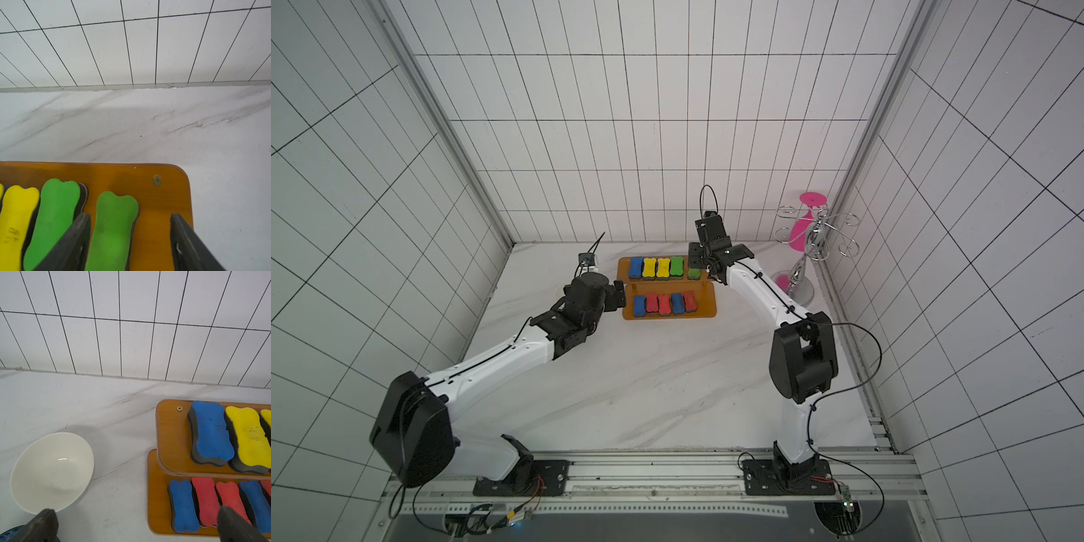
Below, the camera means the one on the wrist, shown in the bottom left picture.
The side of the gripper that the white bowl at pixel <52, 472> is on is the left.
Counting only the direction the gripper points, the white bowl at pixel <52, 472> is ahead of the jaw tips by 16.6 centimetres.
